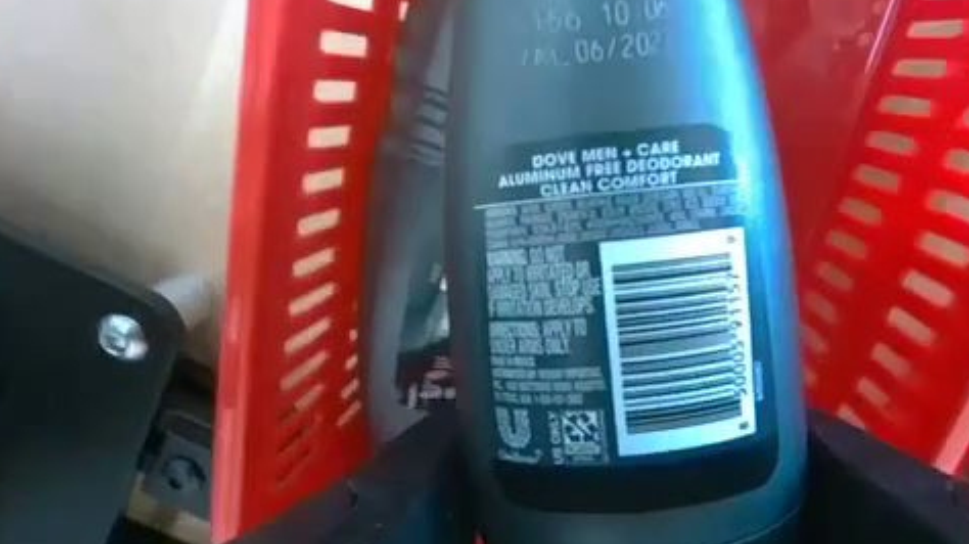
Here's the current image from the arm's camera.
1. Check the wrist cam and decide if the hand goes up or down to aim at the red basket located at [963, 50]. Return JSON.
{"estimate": "up"}
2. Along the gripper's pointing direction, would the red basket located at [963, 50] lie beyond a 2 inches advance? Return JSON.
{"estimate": false}
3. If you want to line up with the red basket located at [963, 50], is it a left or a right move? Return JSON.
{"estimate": "right"}
